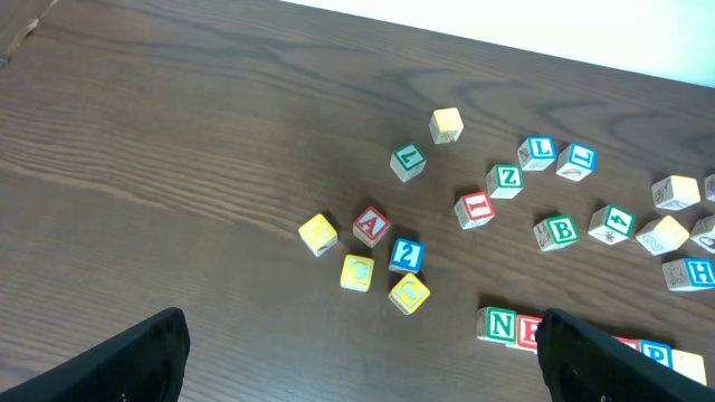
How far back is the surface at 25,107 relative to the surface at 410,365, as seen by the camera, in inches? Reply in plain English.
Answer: From the viewpoint, the surface at 25,107 is farther than the surface at 410,365 by approximately 3.8in.
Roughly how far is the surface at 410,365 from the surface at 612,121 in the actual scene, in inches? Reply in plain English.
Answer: The real-world distance between the surface at 410,365 and the surface at 612,121 is approximately 16.4in.
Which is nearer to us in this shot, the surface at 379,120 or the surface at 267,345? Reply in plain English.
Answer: Of the surface at 267,345 and the surface at 379,120, the one nearer the lens is the surface at 267,345.
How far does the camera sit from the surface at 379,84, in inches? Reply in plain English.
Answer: Looking through the camera, the surface at 379,84 is about 19.4in away.
